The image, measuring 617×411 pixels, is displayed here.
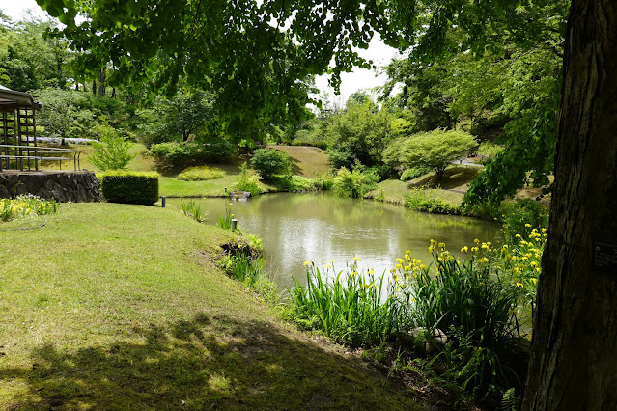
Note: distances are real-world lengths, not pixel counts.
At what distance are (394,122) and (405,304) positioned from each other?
88.1ft

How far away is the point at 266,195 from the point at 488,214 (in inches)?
520

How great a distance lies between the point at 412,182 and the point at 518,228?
50.3 ft

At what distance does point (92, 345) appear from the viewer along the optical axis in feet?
9.52

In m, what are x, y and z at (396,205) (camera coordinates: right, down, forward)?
(4.94, -0.03, 20.67)

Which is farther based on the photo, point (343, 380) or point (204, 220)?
point (204, 220)

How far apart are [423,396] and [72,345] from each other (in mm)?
2984

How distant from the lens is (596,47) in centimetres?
144

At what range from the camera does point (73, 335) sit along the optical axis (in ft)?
9.97

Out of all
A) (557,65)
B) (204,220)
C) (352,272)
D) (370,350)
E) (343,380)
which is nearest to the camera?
(343,380)

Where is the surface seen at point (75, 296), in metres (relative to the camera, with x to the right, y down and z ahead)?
(-2.46, 0.97, 3.89)

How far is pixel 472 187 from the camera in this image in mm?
5699

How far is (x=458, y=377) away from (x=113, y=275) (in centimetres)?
419

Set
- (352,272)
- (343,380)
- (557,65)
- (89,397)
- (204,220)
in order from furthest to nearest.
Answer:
(204,220)
(557,65)
(352,272)
(343,380)
(89,397)

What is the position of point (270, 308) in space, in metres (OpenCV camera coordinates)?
(-0.53, 1.44, 5.16)

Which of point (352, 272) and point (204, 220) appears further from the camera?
point (204, 220)

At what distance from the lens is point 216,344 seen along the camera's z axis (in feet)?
10.8

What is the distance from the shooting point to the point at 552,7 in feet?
26.2

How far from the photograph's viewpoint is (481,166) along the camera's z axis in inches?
830

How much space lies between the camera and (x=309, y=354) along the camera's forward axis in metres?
3.46

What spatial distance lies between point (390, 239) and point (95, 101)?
3331 centimetres

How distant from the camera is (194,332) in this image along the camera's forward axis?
346 cm

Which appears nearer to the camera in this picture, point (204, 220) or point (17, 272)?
point (17, 272)
